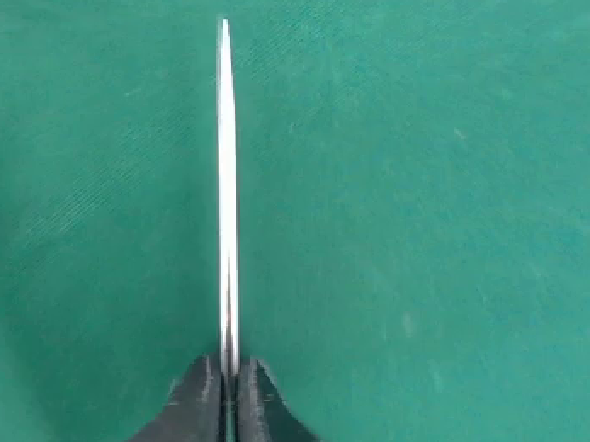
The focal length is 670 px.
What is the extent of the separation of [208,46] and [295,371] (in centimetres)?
7.5

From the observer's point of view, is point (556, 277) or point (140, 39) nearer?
point (140, 39)

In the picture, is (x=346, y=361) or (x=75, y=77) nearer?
(x=75, y=77)

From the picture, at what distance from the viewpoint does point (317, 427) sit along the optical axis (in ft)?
0.532

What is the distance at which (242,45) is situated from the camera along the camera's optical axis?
0.134m

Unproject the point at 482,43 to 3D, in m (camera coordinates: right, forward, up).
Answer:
(0.038, 0.144, 0.036)

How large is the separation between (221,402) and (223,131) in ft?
0.179

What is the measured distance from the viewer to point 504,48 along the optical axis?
0.477 ft

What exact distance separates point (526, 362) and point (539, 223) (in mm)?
36

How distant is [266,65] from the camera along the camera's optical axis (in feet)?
0.445

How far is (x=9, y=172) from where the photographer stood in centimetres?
13.0

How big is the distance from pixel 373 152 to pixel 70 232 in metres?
0.066

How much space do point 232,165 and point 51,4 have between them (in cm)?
4.5

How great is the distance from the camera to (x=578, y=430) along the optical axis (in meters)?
0.179

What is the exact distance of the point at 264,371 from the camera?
5.13 inches

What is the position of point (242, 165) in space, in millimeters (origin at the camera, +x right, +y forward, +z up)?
(-11, 140, 11)

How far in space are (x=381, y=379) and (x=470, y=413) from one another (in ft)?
0.089

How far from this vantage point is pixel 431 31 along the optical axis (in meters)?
0.141

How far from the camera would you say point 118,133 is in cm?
13.3

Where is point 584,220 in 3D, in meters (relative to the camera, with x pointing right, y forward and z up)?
(0.066, 0.161, 0.000)
